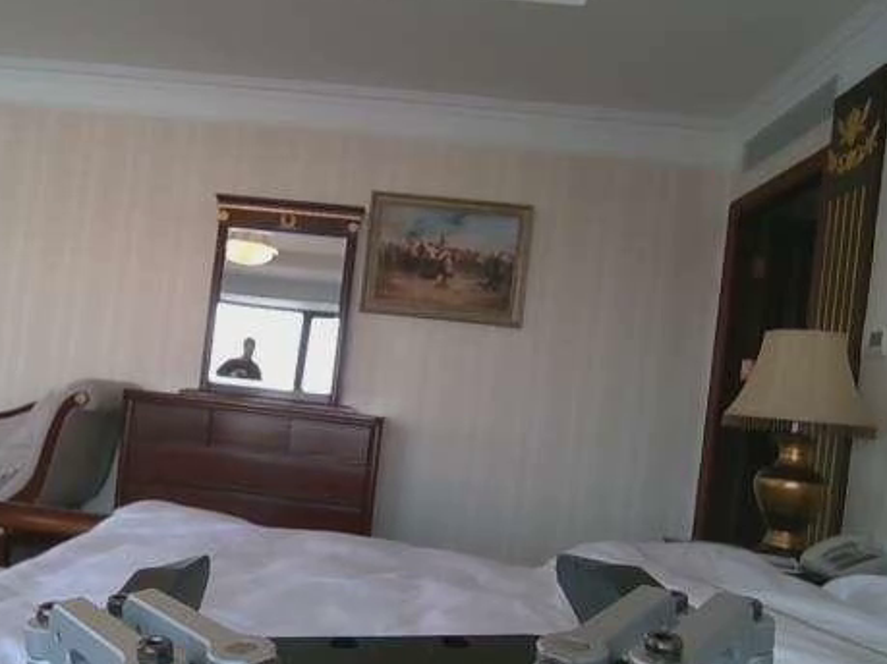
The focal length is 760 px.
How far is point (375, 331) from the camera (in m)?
3.738
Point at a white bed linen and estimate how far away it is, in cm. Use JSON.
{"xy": [277, 580], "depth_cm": 126.7}
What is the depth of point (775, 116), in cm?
327.8
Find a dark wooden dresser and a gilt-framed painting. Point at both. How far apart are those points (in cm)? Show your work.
Dark wooden dresser: pixel (283, 464), depth ~ 329.8 cm
Gilt-framed painting: pixel (445, 259), depth ~ 372.0 cm
Difference in the image plane ~ 122.4 cm
Depth difference = 372.0 - 329.8 = 42.2 cm
Straight-line distance = sqrt(difference in the image plane**2 + depth difference**2) = sqrt(122.4**2 + 42.2**2) = 129.5 cm
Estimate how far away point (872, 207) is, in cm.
250.7
